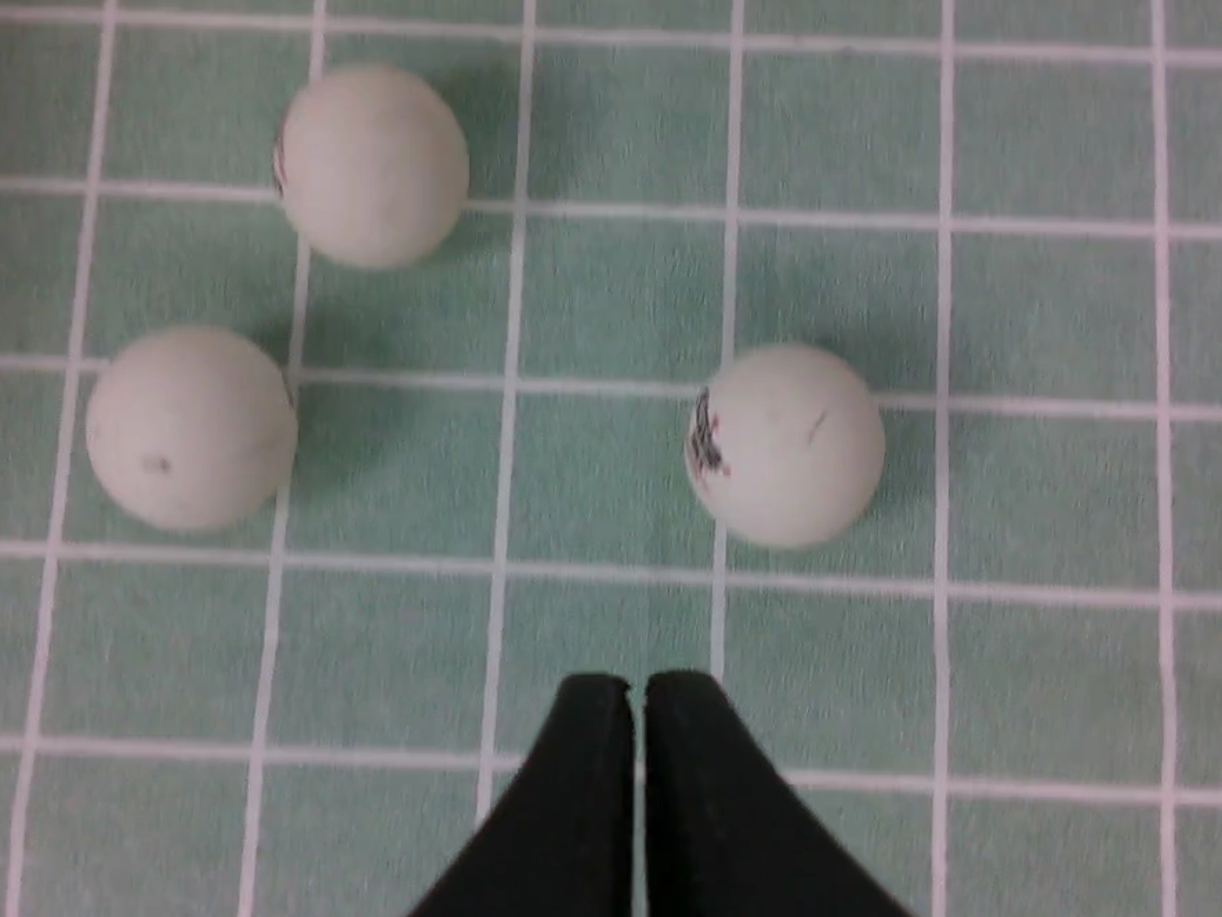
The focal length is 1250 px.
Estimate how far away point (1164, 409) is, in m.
0.275
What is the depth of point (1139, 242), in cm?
27.9
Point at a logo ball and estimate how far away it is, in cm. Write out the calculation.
Pixel: (789, 445)
Endpoints: (785, 344), (785, 548)
Apparent size = 548 - 344 = 204 px
True size ≈ 4.2 cm
Depth = focal length * true size / apparent size = 1250 * 4.2 / 204 = 25.7 cm
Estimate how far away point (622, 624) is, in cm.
26.6
